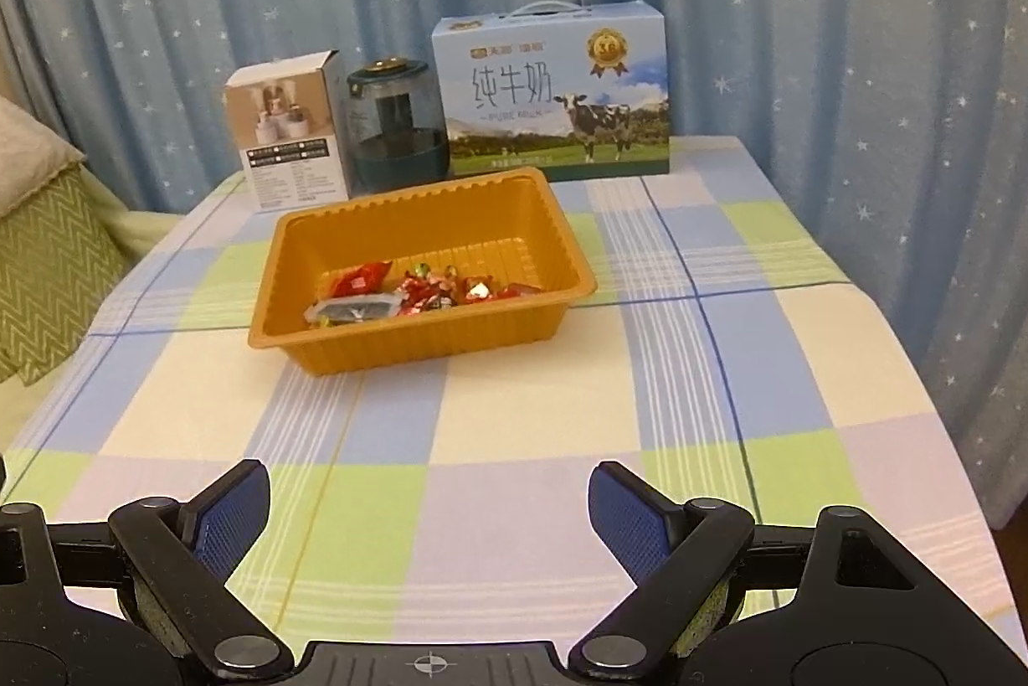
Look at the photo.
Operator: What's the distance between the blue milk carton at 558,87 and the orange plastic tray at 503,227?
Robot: Best guess: 0.201 m.
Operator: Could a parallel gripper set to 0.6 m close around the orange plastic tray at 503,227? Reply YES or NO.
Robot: YES
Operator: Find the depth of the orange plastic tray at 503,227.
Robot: Somewhere near 0.631 m.
